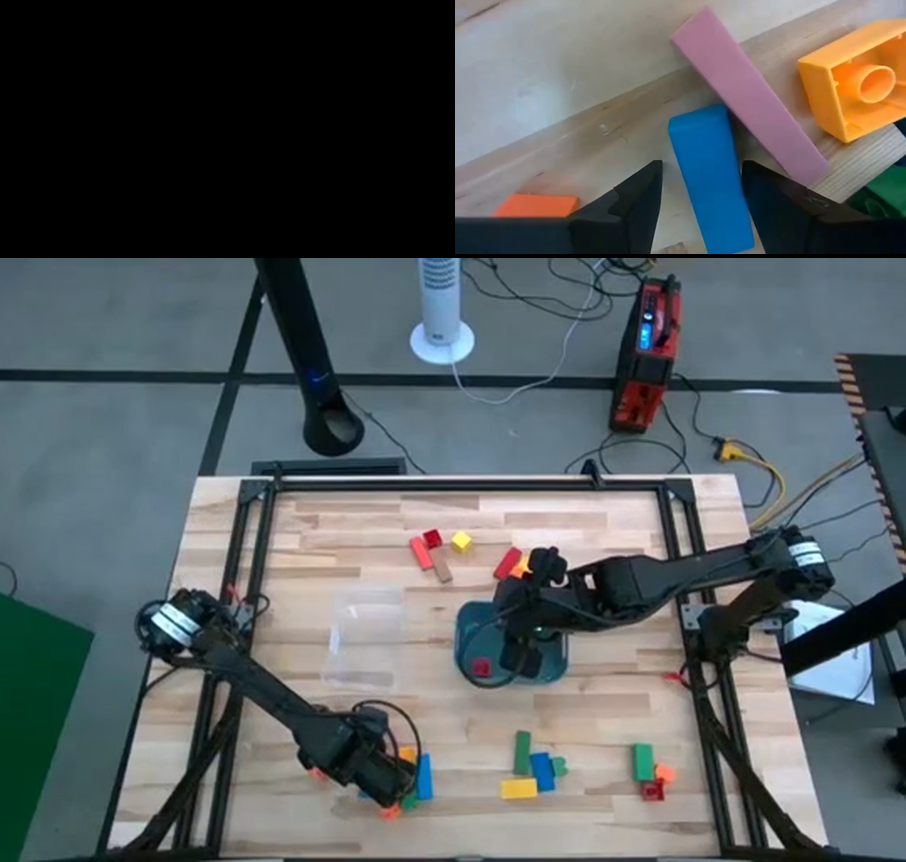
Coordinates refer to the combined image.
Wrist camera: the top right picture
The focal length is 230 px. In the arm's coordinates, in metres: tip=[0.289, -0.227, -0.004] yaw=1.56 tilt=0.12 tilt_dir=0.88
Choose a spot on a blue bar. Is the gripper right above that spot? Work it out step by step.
Blue bar: at (710, 177)
Where the gripper would land: (703, 169)
Error right in the image ≈ 0.001 m
Error up in the image ≈ 0.004 m
Image right, in the arm's axes = (cos(yaw), sin(yaw)) = (cos(1.56), sin(1.56)) = (0.011, 1.000)
Image up, in the arm's axes = (-sin(yaw), cos(yaw)) = (-1.000, 0.011)
Move = error right × image right + error up × image up = 0.001 × (0.011, 1.000) + 0.004 × (-1.000, 0.011) = (-0.004, 0.001) m
New position = tip + move = (0.289, -0.227) + (-0.004, 0.001) = (0.285, -0.226) m
Distance to move = √((-0.004)² + 0.001²) = 0.004 m
Lined up (within 0.02 m)? 0.004 < 0.02, so yes
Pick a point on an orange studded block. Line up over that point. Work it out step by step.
Orange studded block: at (856, 67)
Where the gripper would land: (703, 169)
Error right in the image ≈ 0.049 m
Error up in the image ≈ 0.050 m
Image right, in the arm's axes = (cos(yaw), sin(yaw)) = (cos(1.56), sin(1.56)) = (0.011, 1.000)
Image up, in the arm's axes = (-sin(yaw), cos(yaw)) = (-1.000, 0.011)
Move = error right × image right + error up × image up = 0.049 × (0.011, 1.000) + 0.050 × (-1.000, 0.011) = (-0.049, 0.050) m
New position = tip + move = (0.289, -0.227) + (-0.049, 0.050) = (0.240, -0.177) m
Distance to move = √((-0.049)² + 0.050²) = 0.070 m
Lined up before moving (within 0.02 m)? 0.070 ≥ 0.02, so no
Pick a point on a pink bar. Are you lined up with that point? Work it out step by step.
Pink bar: at (748, 106)
Where the gripper would land: (703, 169)
Error right in the image ≈ 0.014 m
Error up in the image ≈ 0.035 m
Image right, in the arm's axes = (cos(yaw), sin(yaw)) = (cos(1.56), sin(1.56)) = (0.011, 1.000)
Image up, in the arm's axes = (-sin(yaw), cos(yaw)) = (-1.000, 0.011)
Move = error right × image right + error up × image up = 0.014 × (0.011, 1.000) + 0.035 × (-1.000, 0.011) = (-0.035, 0.014) m
New position = tip + move = (0.289, -0.227) + (-0.035, 0.014) = (0.254, -0.213) m
Distance to move = √((-0.035)² + 0.014²) = 0.038 m
Lined up (within 0.02 m)? 0.038 ≥ 0.02, so no
